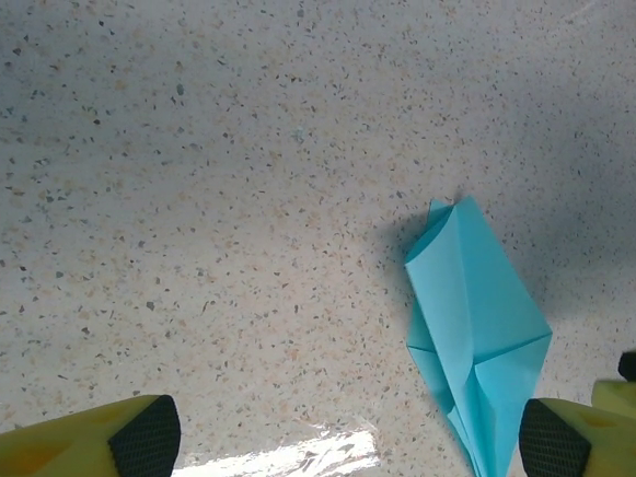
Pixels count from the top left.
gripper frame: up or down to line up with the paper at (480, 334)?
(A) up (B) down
(B) down
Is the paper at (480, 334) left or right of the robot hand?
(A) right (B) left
(A) right
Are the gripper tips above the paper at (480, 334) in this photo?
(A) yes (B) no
(B) no
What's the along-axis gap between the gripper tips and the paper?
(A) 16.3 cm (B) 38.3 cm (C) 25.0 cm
(A) 16.3 cm
